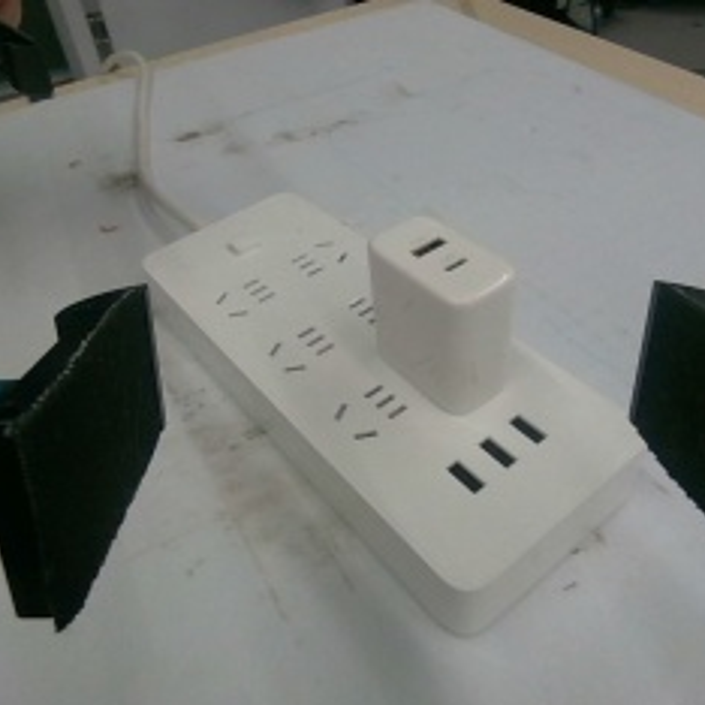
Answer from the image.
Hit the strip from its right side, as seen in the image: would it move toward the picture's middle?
yes
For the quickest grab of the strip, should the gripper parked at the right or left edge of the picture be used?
right
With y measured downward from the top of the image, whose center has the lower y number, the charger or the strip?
the charger
